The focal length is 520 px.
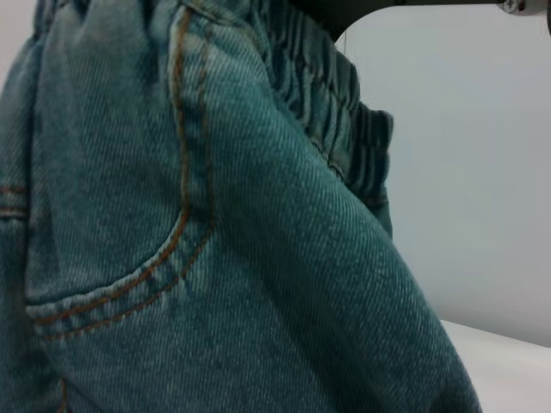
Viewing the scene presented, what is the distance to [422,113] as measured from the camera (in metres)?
0.72

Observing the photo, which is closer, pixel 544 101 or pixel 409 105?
pixel 544 101

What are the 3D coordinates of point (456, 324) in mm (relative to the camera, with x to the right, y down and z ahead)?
(243, 150, 687)

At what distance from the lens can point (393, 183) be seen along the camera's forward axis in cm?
75.7

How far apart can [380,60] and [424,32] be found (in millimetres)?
73

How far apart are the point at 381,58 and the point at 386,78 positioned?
0.101 feet

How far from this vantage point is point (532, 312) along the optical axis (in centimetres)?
63.8

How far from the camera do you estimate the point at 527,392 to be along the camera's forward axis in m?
0.48

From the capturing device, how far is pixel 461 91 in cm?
68.3

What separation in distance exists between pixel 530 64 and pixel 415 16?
171 millimetres

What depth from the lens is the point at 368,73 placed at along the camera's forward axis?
77.7 centimetres

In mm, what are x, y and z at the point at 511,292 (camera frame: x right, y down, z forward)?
(298, 102, 653)

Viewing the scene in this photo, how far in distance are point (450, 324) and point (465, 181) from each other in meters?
0.19

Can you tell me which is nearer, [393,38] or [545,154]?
[545,154]

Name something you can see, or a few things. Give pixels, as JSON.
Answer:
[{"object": "waistband", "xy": [336, 112]}, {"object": "back pocket", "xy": [112, 216]}]

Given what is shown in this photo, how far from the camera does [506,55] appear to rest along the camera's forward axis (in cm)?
64.3

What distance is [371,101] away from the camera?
2.539 feet
